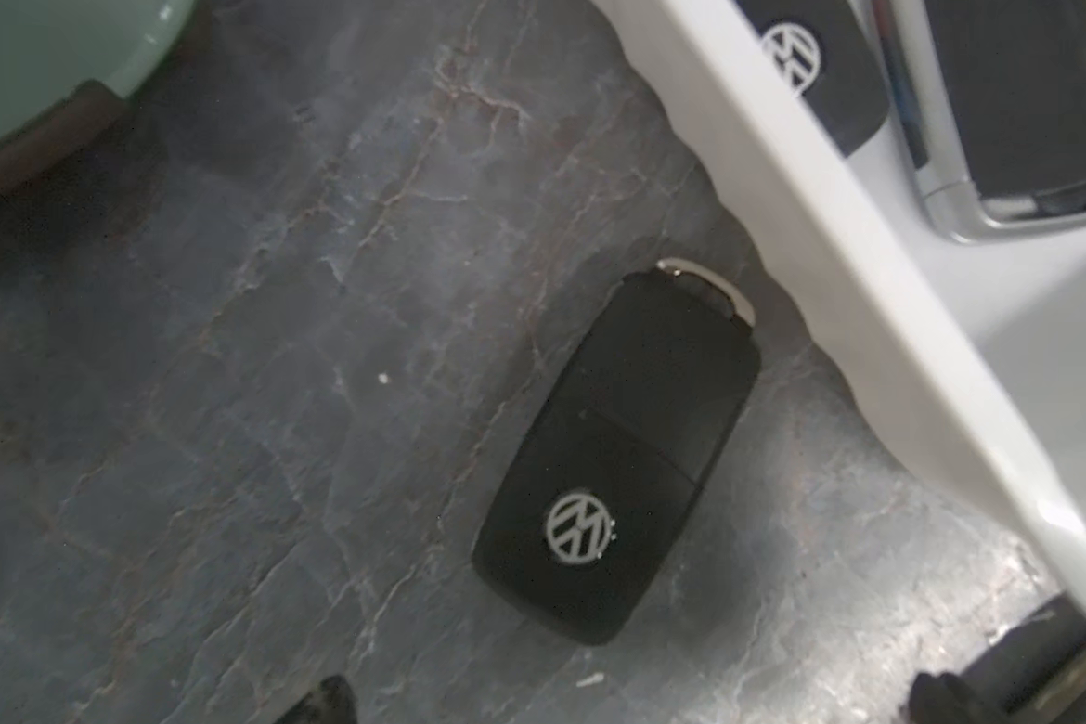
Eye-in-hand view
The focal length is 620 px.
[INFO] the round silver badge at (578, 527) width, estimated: 1.2 centimeters
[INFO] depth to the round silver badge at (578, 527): 11.2 centimeters
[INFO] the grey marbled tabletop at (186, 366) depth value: 12.7 centimeters
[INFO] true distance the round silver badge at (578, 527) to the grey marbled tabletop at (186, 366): 8.7 centimeters
